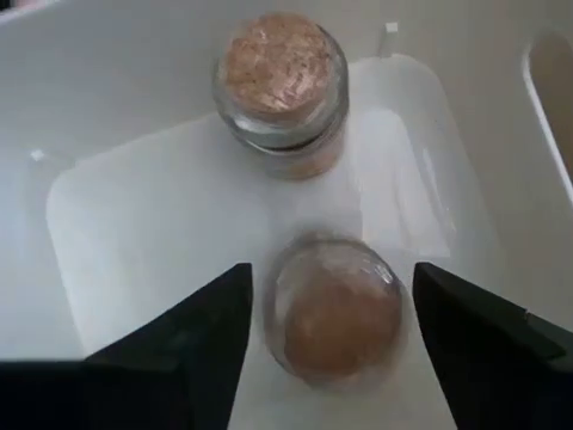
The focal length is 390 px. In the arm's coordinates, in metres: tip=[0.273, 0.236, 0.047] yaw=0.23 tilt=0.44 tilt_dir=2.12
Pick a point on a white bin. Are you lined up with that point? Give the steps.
White bin: at (572, 190)
Going straight down, the gripper lands at: (336, 279)
Error right in the picture: about 0.068 m
Error up in the picture: about 0.026 m
Picture right, in the arm's axes = (cos(yaw), sin(yaw)) = (cos(0.23), sin(0.23)) = (0.974, 0.228)
Picture up, in the arm's axes = (-sin(yaw), cos(yaw)) = (-0.228, 0.974)
Move = error right * picture right + error up * picture up = 0.068 * (0.974, 0.228) + 0.026 * (-0.228, 0.974) = (0.060, 0.041) m
New position = tip + move = (0.273, 0.236) + (0.060, 0.041) = (0.333, 0.277) m
Length of the move = sqrt(0.060^2 + 0.041^2) = 0.073 m
Lined up (within 0.02 m)? 0.073 >= 0.02, so no
